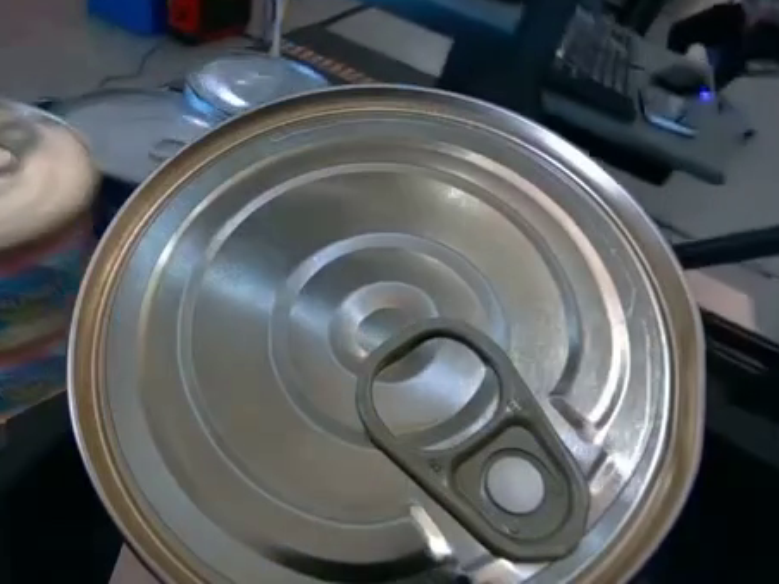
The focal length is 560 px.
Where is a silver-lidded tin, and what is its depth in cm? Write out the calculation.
Location: (388, 359)
Edges: (71, 335), (698, 335)
Size in pixels = 698 - 71 = 627 px
Actual size ≈ 8.5 cm
Depth = focal length · actual size / size in pixels = 560 · 8.5 / 627 = 7.6 cm
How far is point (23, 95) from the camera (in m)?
2.141
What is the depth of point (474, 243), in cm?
8.5
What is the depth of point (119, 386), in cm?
7.3
